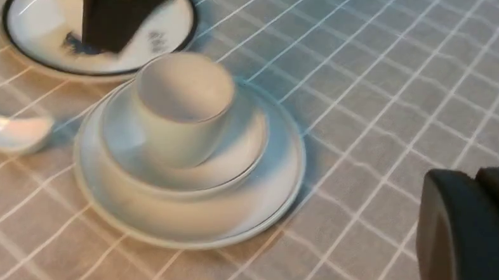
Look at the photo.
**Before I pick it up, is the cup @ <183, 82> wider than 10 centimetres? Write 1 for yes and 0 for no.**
0

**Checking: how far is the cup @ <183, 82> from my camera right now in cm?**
About 43.5 centimetres.

